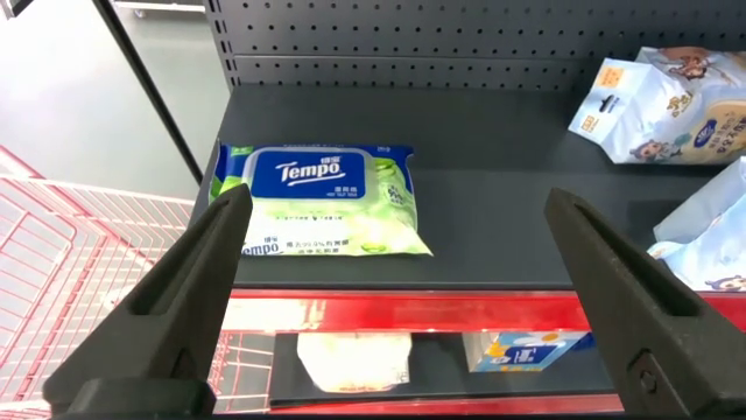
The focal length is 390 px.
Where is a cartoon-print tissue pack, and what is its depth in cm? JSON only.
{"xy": [661, 112], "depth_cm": 37.5}
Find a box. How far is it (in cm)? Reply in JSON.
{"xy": [501, 351], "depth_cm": 58.1}
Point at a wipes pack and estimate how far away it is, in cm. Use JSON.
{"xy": [332, 193], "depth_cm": 31.8}
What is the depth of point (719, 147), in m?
0.404
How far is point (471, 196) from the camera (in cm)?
39.2
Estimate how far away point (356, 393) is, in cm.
65.6
